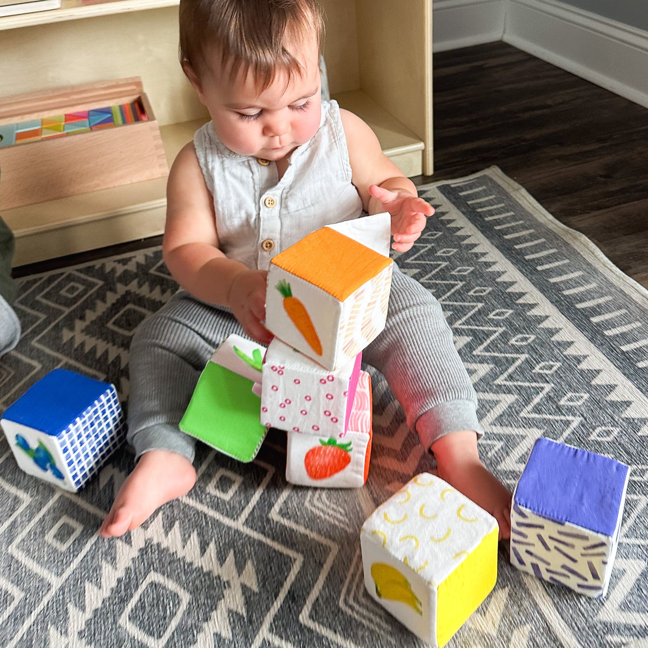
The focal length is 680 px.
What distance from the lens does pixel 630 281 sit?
111cm

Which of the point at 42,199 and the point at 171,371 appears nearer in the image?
the point at 171,371

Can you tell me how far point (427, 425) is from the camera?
83 cm

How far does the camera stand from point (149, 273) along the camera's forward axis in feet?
4.23

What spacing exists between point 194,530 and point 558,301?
26.3 inches

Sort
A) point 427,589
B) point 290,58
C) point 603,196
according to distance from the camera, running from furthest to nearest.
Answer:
point 603,196 > point 290,58 > point 427,589

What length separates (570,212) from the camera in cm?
134

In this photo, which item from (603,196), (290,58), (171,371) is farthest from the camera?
(603,196)

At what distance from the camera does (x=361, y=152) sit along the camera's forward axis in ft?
3.29

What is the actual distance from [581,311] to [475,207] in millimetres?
394

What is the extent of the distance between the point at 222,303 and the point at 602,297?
615 mm

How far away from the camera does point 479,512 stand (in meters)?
0.65

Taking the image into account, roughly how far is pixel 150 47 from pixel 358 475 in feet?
4.17

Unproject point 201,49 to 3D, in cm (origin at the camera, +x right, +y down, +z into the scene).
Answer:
(-14, -32, 80)

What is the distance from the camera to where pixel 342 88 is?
5.97 feet

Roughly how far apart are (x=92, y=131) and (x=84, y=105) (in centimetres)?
20

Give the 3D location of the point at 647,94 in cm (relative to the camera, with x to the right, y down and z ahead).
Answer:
(82, -58, 174)

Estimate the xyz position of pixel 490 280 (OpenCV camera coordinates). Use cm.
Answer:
(29, -7, 117)

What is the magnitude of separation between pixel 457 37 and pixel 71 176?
1413mm

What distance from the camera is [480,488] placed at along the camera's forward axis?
755mm

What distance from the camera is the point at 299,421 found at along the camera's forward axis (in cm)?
77

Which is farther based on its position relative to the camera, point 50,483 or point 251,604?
point 50,483

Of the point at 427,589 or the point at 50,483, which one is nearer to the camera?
the point at 427,589
